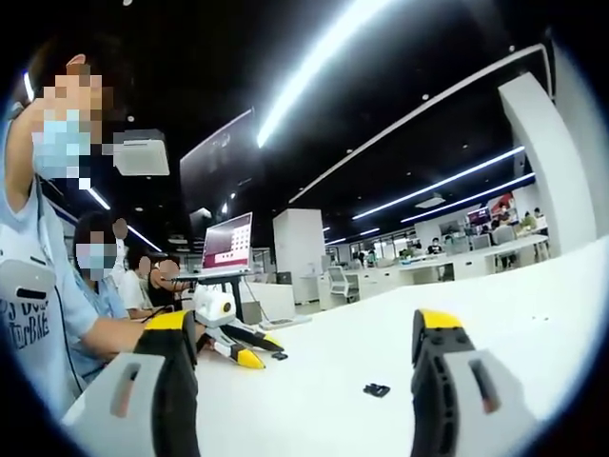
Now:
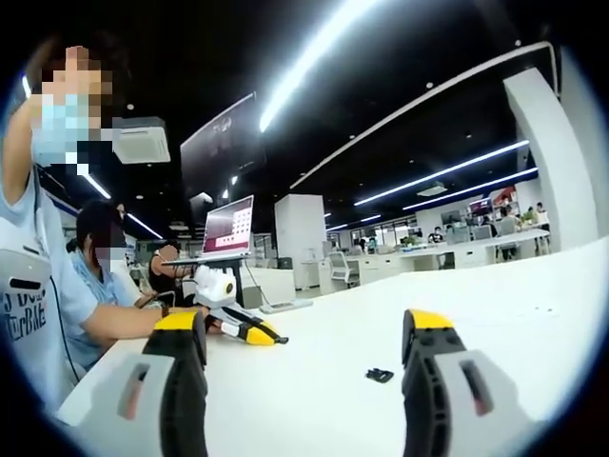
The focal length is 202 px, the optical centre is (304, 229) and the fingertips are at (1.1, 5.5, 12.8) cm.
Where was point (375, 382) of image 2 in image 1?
[372, 397]
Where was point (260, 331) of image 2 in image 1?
[250, 353]
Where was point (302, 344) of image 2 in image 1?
[302, 359]
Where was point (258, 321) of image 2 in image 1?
[260, 336]
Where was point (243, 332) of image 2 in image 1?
[234, 353]
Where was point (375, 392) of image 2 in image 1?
[373, 407]
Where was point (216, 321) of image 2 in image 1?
[210, 339]
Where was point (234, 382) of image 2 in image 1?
[232, 398]
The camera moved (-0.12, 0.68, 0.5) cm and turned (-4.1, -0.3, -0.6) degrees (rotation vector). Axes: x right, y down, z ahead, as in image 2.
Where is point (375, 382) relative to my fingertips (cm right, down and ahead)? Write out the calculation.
Same point in image 1: (372, 397)
Lens distortion: too large to triangulate
Depth ~ 16.3 cm
Right of the camera ~ 7.8 cm
Down from the camera ~ 16.8 cm
From the fingertips = (right, down, depth) - fingertips = (7.8, 16.8, 16.3) - (1.1, 5.5, 12.8) = (6.7, 11.3, 3.5) cm
Between the fingers? no
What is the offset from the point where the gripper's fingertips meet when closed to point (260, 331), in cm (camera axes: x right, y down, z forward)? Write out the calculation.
Same point in image 1: (250, 353)
Lens distortion: too large to triangulate
Depth ~ 30.4 cm
Right of the camera ~ -7.4 cm
Down from the camera ~ 17.3 cm
From the fingertips = (right, down, depth) - fingertips = (-7.4, 17.3, 30.4) - (1.1, 5.5, 12.8) = (-8.5, 11.8, 17.6) cm
Between the fingers? no
